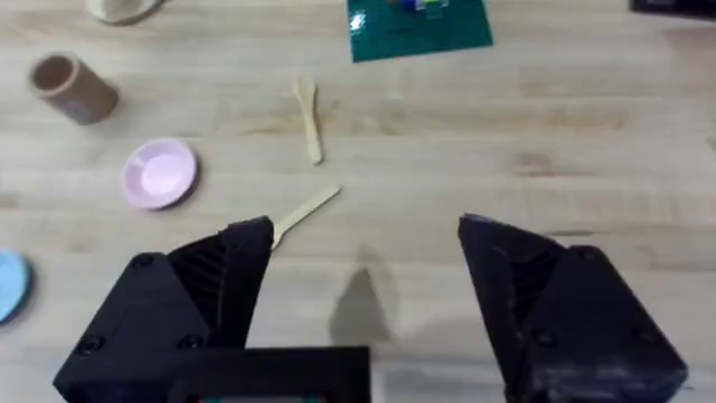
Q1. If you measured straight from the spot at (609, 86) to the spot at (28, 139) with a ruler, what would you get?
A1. 64.9 cm

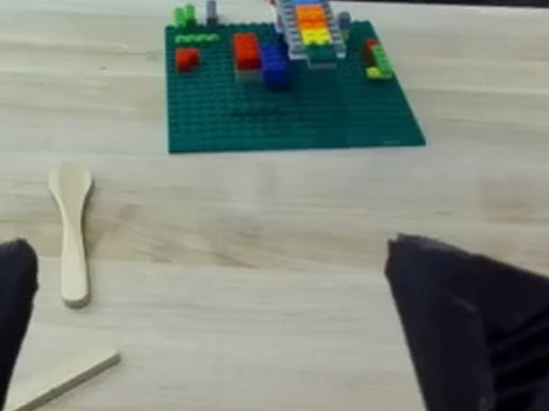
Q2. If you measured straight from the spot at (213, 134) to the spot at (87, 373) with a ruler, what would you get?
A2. 19.4 cm

